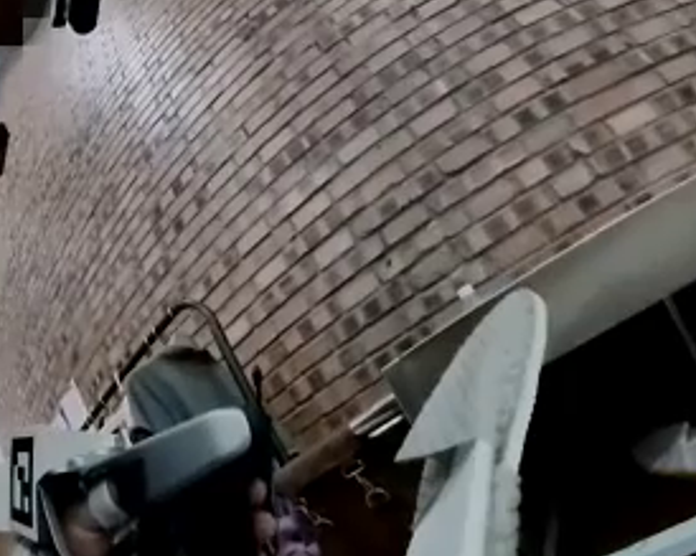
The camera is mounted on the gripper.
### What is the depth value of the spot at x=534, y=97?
That's 82.3 cm.

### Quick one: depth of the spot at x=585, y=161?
Around 74.7 cm.

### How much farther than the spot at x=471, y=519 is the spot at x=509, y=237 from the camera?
My estimate is 70.1 cm.

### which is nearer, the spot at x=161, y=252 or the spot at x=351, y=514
Closer: the spot at x=351, y=514

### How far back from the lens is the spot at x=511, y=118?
The camera is 83.9 cm from the spot at x=511, y=118.

